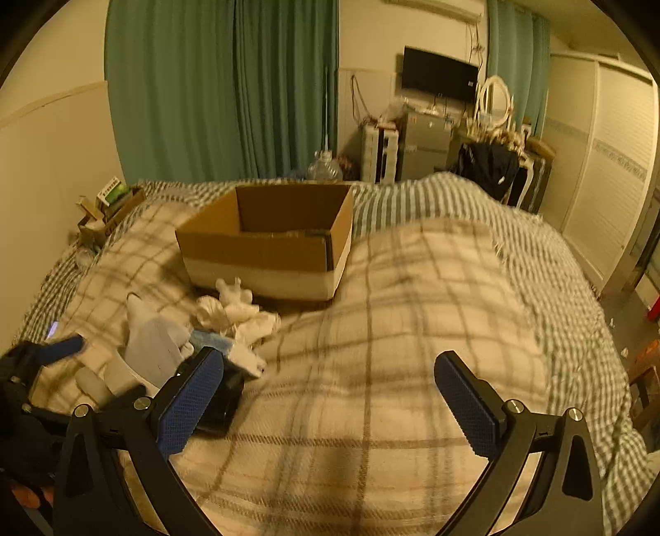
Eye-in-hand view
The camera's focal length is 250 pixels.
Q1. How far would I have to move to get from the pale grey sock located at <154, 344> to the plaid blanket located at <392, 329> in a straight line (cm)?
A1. 21.1 cm

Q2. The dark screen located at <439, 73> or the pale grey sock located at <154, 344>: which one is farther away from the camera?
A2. The dark screen sits farther back.

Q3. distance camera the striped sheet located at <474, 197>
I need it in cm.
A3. The camera is 45.8 cm from the striped sheet located at <474, 197>.

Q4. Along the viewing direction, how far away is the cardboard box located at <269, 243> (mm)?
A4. Roughly 278 mm.

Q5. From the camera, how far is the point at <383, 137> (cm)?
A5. Somewhere near 172.9 cm.

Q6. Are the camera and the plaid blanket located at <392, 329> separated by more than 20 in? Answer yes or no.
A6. No

